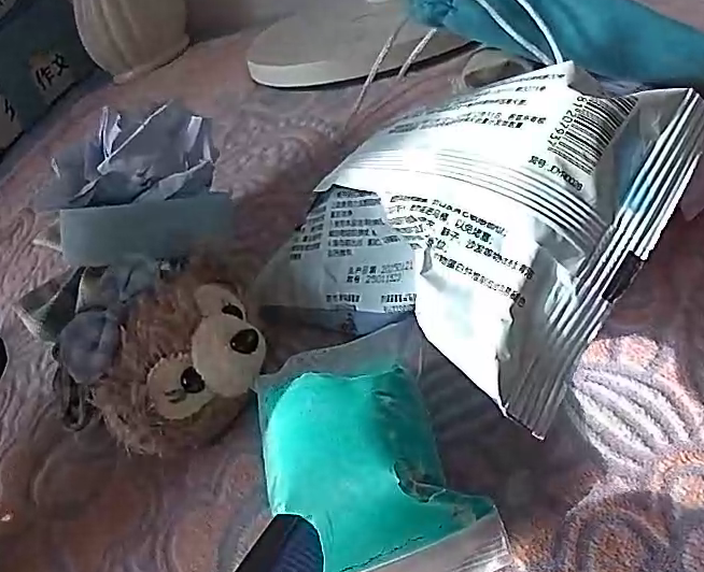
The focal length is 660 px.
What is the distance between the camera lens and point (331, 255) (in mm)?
196

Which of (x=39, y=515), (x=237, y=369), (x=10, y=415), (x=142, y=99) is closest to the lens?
(x=237, y=369)

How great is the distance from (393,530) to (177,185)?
0.144 metres

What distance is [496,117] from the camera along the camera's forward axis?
0.150 meters

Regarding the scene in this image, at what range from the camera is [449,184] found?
14.5 cm

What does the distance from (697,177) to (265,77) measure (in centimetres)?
24.6

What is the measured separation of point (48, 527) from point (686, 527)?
0.191 metres

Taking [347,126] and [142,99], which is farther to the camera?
[142,99]

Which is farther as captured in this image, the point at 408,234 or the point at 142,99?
the point at 142,99

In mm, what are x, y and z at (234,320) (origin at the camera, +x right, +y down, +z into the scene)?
(-33, 9, 184)

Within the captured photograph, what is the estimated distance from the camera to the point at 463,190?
141 mm

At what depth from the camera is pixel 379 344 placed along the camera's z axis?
0.158 meters

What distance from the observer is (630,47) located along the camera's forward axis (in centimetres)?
19.0

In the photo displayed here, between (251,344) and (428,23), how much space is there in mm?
121

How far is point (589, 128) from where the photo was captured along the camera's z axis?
13.6 centimetres

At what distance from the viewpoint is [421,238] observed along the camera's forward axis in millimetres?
148

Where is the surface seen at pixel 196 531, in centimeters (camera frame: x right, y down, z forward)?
(-4.6, 6.4, 17.1)

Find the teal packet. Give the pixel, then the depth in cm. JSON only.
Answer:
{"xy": [358, 465], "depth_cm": 13.4}
